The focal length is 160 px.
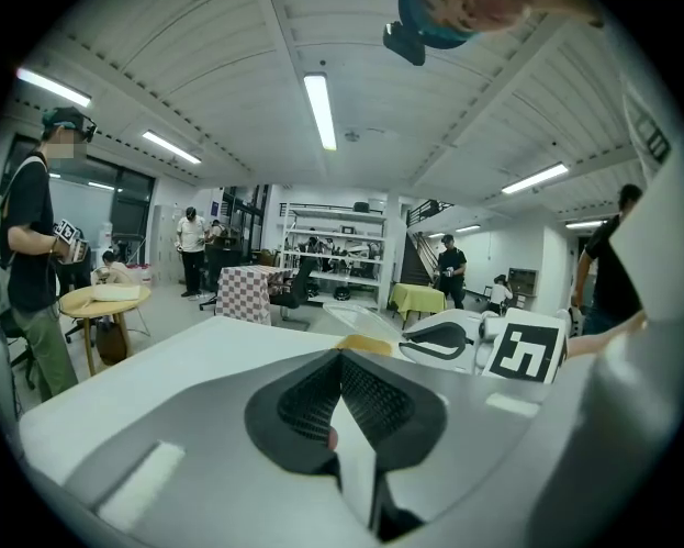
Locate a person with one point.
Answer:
[37,267]

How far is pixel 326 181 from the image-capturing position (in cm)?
356.7

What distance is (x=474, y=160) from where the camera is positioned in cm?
205.5

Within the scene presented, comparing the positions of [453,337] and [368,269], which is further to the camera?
[368,269]

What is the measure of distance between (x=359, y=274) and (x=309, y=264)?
2.334m

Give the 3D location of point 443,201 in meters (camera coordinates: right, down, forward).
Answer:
(2.478, -1.778, 3.497)

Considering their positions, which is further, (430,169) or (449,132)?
(430,169)

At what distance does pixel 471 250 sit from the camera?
16.789ft

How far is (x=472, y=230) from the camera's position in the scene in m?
5.038

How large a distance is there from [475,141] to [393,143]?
1278mm

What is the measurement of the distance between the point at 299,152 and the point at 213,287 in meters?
2.772

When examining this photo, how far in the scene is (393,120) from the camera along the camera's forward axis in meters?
1.675

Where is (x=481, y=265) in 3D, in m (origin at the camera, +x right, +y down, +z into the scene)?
(4.774, -0.288, 4.685)

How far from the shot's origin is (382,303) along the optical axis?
346.7 cm

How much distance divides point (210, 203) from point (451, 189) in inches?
262.60

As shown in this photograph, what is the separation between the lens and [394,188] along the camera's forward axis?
347.1 cm

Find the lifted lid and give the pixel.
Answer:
(349, 319)

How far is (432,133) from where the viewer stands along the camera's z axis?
1751 mm

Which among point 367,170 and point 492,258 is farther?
point 492,258
